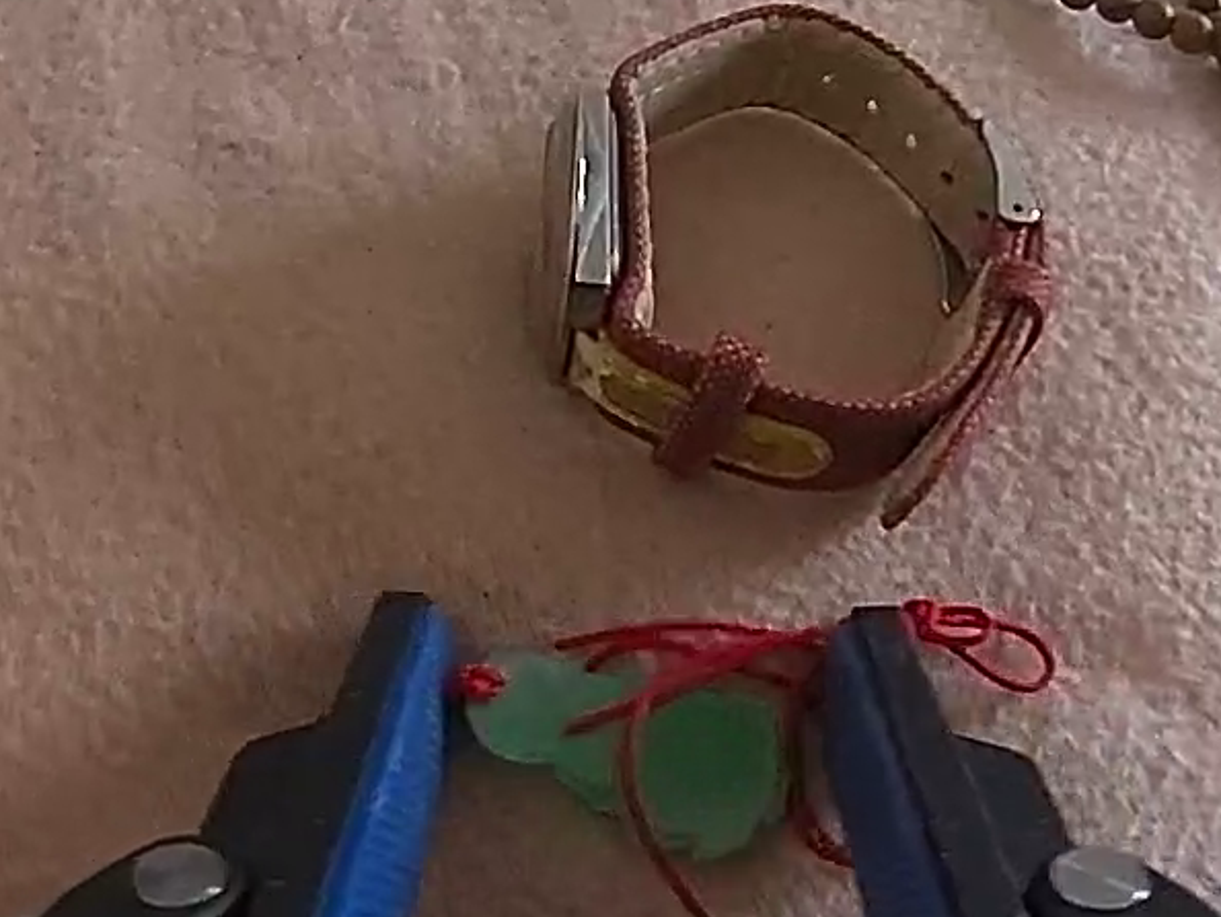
the red-strapped watch, width
1: 7.1 inches 2: 4.8 inches 3: 3.2 inches 4: 2.1 inches

4: 2.1 inches

What depth would a depth sensor at the camera report for the pink blanket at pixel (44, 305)?
1: 10.7 inches 2: 1.3 inches 3: 2.6 inches 4: 5.2 inches

4: 5.2 inches

